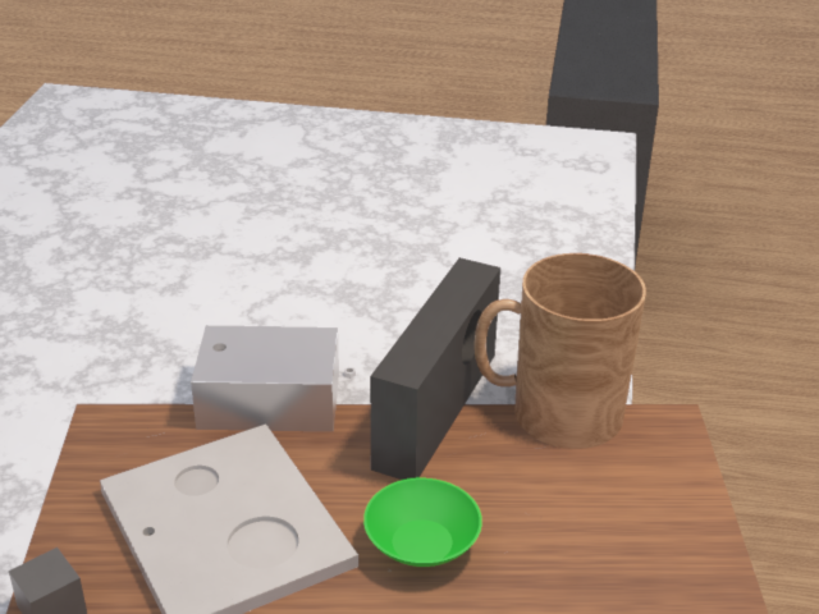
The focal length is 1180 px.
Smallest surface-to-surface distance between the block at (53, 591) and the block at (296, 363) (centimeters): 18.4 cm
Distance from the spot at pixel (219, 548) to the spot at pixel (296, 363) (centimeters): 18.3 cm
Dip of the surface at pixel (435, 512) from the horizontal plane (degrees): 45°
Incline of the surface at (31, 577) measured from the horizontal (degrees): 0°
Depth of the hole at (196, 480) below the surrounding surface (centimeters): 0.4 cm
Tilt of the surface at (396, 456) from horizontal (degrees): 90°
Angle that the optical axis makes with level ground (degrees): 35°
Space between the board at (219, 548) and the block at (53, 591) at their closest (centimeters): 4.6 cm
